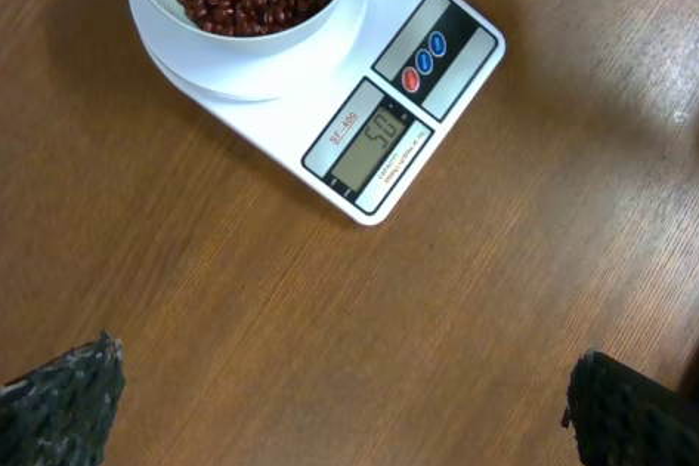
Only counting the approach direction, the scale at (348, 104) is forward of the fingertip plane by 22 cm.
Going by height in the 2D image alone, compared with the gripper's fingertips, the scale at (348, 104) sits higher.
